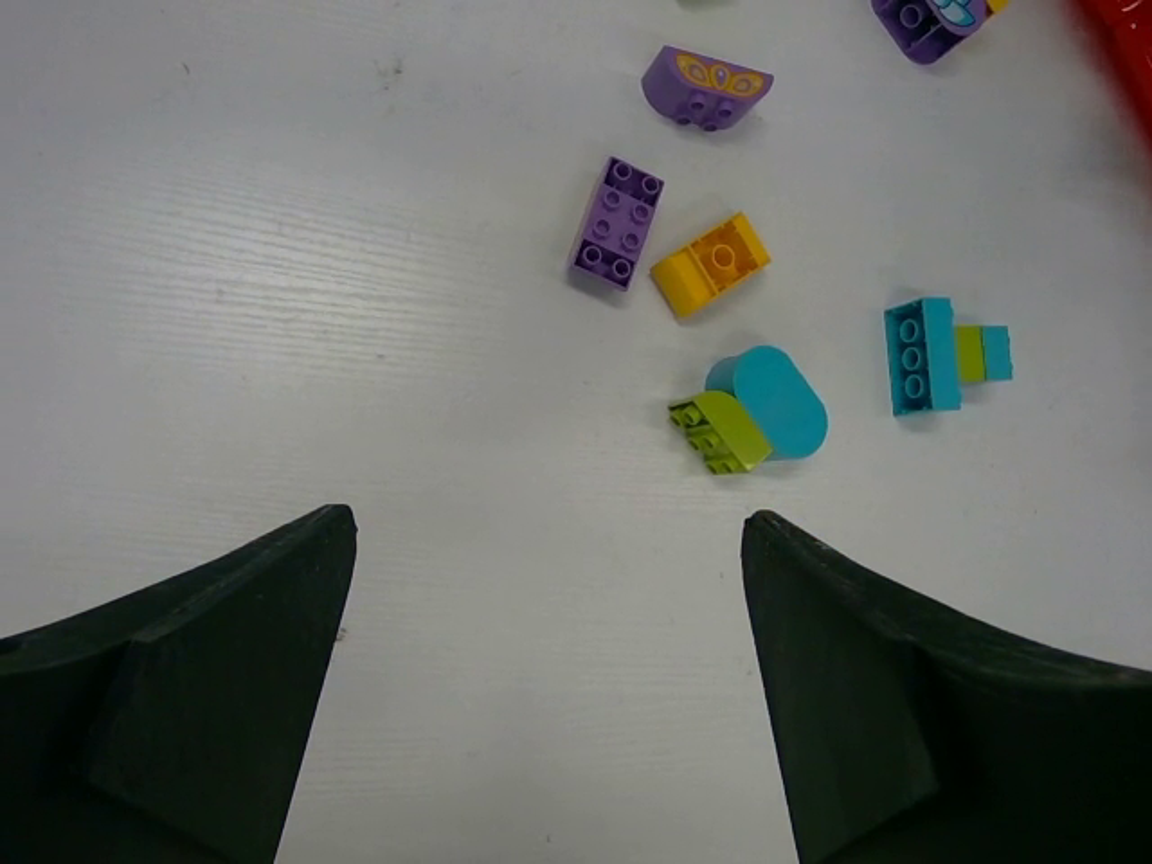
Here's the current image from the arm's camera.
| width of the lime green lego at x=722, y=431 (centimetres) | 3.2 |
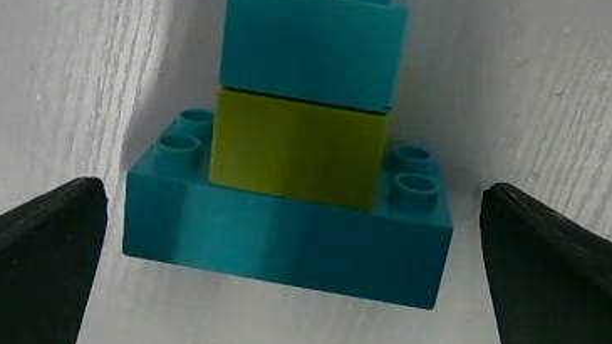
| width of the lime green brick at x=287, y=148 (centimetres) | 1.8 |
